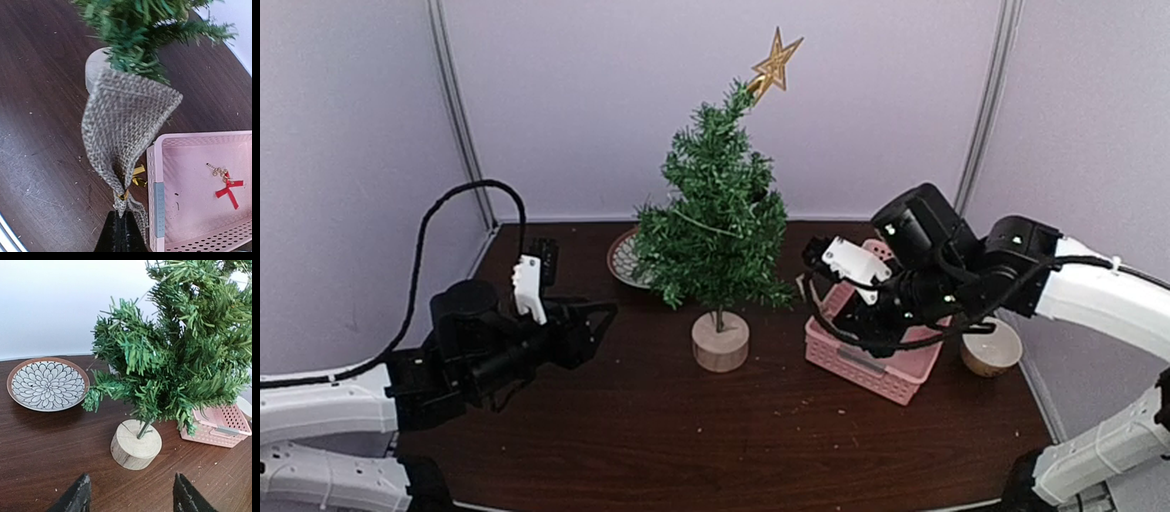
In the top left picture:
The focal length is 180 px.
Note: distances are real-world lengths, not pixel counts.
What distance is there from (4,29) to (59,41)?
163 millimetres

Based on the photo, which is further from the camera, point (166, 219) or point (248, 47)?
point (248, 47)

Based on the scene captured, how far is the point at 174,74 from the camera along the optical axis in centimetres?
37.2

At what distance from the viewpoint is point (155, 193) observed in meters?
0.226

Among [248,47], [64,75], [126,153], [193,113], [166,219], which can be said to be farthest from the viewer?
[248,47]

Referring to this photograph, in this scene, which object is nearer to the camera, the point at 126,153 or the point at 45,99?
the point at 126,153

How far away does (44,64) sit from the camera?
318mm

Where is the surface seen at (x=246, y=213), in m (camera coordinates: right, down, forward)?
(0.294, 0.209, 0.326)

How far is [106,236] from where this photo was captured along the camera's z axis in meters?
0.066

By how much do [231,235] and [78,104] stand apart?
1.301ft

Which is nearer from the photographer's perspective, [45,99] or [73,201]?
[73,201]

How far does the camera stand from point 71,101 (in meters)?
0.311

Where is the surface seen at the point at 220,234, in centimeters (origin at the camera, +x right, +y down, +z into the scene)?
(19.7, 22.1, 28.4)

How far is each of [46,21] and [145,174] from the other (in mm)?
407

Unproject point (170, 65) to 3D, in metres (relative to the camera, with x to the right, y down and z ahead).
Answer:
(0.100, -0.135, 0.376)

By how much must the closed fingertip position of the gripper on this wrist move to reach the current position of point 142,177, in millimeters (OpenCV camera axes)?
(33, 36, 212)

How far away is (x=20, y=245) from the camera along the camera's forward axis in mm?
228

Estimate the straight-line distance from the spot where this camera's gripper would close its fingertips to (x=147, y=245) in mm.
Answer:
250

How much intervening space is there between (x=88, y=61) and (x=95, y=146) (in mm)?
246

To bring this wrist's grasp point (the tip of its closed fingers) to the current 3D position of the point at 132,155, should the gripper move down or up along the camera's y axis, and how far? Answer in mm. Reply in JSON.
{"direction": "up", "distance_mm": 40}

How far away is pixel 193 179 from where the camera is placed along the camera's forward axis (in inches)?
12.60

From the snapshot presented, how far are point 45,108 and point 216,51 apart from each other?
1.497ft

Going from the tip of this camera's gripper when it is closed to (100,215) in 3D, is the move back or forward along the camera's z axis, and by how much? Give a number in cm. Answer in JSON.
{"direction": "forward", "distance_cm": 18.2}

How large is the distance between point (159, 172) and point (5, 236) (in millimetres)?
292

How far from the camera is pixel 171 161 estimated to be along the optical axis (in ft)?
1.048

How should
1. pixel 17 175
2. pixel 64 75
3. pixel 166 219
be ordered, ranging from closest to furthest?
1. pixel 17 175
2. pixel 166 219
3. pixel 64 75

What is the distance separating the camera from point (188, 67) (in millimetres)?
386
